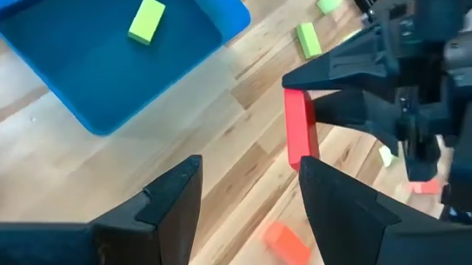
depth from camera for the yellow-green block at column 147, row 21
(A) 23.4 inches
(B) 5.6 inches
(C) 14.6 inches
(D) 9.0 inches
C
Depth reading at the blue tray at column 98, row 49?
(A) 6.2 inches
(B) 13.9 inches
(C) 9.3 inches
B
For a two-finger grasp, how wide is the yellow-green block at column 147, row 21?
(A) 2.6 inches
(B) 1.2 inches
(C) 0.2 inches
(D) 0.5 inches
B
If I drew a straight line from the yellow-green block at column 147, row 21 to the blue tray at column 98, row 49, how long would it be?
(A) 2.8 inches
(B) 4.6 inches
A
